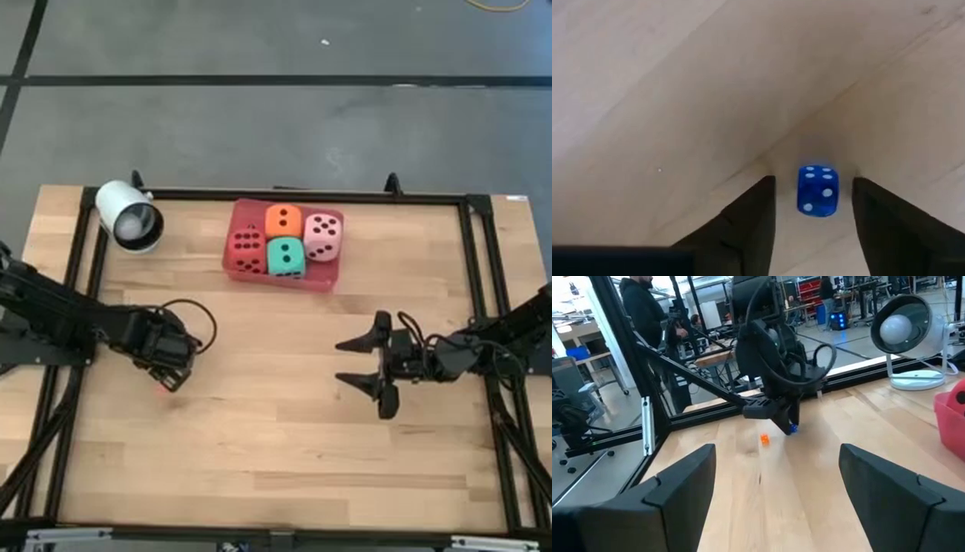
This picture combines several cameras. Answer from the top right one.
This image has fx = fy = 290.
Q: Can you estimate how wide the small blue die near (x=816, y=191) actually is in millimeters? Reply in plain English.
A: Maybe 15 mm.
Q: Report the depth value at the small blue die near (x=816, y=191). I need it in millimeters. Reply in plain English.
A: Depth: 102 mm.
